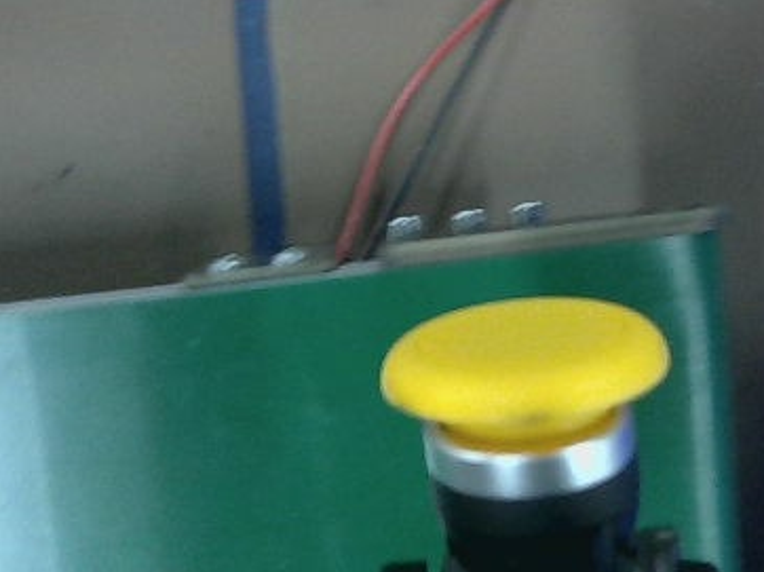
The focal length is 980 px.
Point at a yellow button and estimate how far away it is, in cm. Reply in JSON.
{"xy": [516, 374], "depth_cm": 13.5}
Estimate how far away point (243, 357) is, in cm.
22.1
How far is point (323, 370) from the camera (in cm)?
22.3
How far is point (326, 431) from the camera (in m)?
0.225
